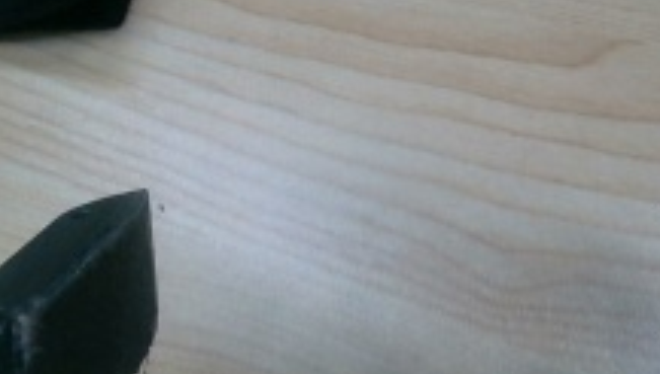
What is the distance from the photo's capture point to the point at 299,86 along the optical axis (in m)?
0.168

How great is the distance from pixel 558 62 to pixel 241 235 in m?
0.089

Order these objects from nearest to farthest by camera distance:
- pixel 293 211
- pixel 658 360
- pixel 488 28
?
pixel 658 360 < pixel 293 211 < pixel 488 28

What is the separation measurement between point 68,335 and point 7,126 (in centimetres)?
12.2

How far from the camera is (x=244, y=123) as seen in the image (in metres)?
0.164

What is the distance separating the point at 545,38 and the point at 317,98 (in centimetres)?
6.1

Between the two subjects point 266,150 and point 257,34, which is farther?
point 257,34

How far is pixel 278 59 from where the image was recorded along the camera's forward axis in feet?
0.573

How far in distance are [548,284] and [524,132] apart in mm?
39

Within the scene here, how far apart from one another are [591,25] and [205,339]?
4.84 inches

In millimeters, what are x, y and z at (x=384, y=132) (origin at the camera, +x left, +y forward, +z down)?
(-13, 158, -13)

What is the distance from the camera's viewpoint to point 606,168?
14.5 cm

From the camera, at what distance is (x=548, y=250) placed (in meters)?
0.136

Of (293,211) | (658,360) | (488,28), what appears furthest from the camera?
(488,28)

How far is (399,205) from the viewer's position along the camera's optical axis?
0.481 ft

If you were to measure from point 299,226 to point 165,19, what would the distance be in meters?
0.081

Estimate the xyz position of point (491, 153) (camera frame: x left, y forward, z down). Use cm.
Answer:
(-3.7, 15.1, -0.8)

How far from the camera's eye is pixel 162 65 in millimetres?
179

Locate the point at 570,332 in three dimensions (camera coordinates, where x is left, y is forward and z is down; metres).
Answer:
(-0.047, 0.127, 0.028)

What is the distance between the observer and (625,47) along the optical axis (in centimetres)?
16.4

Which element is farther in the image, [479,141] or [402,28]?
[402,28]

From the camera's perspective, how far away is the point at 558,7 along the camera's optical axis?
17.4cm

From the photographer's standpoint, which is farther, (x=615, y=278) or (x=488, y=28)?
(x=488, y=28)
